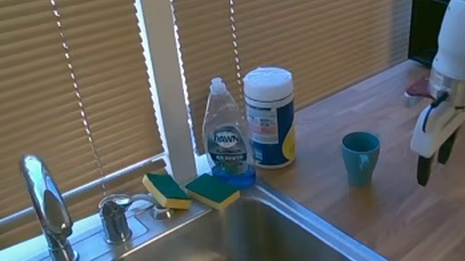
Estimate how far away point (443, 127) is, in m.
0.879
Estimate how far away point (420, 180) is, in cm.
96.6
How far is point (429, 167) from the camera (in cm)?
93.1
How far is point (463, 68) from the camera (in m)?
0.833
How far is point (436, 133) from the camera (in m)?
0.853
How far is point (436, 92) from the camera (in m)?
0.875
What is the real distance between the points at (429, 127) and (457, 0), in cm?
19.8
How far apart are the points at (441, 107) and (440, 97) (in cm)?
1.8
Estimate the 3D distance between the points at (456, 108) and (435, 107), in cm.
6.8
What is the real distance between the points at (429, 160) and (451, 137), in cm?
9.9
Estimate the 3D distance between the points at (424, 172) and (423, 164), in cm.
1.8
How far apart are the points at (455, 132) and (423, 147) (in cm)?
14.6
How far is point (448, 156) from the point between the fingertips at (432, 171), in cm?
4.5
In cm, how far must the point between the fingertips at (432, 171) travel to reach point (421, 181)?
4.9
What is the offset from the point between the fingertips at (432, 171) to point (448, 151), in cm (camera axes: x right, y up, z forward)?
3.2, 3.7, 0.7
